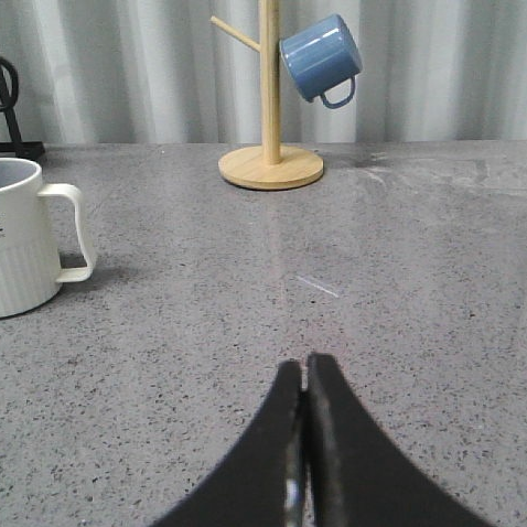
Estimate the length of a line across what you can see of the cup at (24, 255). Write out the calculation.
Physical size ≈ 11.3 cm
Endpoints: (24, 159), (24, 311)
Size in the image = 311 − 159 = 152 px
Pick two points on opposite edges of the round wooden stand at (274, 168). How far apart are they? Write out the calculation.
Physical size ≈ 12.2 cm
Endpoints: (219, 168), (323, 168)
Size in the image = 323 − 219 = 104 px
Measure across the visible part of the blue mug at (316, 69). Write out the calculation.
Physical size ≈ 7.6 cm
Endpoints: (294, 81), (357, 50)
Size in the image = √((357 − 294)² + (81 − 50)²) = 70 px
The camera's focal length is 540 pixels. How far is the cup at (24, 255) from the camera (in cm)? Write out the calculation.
Distance = focal length × physical size / size in the image = 540 × 11.3 / 152 = 40.1 cm
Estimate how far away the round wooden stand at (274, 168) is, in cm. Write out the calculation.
Distance = focal length × physical size / size in the image = 540 × 12.2 / 104 = 63.3 cm
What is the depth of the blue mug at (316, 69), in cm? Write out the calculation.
Distance = focal length × physical size / size in the image = 540 × 7.6 / 70 = 58.6 cm
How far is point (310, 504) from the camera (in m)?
0.096
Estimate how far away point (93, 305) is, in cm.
40.8
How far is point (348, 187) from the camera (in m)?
0.616
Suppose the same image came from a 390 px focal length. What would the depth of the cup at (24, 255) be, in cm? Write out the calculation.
Distance = focal length × physical size / size in the image = 390 × 11.3 / 152 = 29.0 cm
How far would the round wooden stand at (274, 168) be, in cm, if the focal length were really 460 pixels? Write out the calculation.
Distance = focal length × physical size / size in the image = 460 × 12.2 / 104 = 54.0 cm
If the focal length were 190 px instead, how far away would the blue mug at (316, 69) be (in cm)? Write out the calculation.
Distance = focal length × physical size / size in the image = 190 × 7.6 / 70 = 20.6 cm
